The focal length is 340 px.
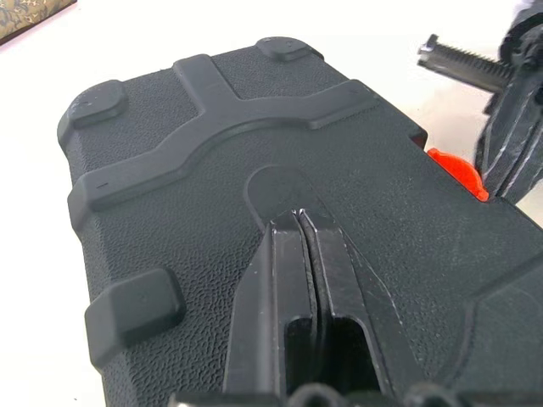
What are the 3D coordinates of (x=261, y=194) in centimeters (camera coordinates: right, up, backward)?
(-0.4, 0.4, -12.6)

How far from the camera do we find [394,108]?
0.520ft

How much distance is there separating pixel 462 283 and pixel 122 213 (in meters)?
0.118

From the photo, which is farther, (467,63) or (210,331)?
(467,63)

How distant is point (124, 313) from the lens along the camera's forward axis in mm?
101

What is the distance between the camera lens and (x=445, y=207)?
0.391 feet

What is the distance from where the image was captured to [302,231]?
0.080m

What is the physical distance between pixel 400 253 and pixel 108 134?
133mm

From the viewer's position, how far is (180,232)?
0.119m

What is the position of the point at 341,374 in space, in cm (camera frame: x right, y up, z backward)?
(1.3, -3.1, -6.0)

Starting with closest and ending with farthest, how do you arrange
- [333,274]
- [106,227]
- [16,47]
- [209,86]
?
[333,274] < [106,227] < [209,86] < [16,47]

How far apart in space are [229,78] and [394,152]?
0.299 ft

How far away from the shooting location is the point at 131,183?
12.9 centimetres

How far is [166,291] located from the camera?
104 millimetres

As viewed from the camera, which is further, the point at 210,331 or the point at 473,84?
the point at 473,84

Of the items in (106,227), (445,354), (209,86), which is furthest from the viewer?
(209,86)

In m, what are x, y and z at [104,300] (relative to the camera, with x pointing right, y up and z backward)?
(-0.052, -0.030, -0.104)

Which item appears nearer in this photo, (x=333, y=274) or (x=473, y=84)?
(x=333, y=274)

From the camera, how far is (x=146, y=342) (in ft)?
0.329

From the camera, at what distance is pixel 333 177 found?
131 millimetres

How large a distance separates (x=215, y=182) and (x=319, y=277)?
76mm

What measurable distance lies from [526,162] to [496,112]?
0.078ft

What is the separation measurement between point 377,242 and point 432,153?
0.195 ft
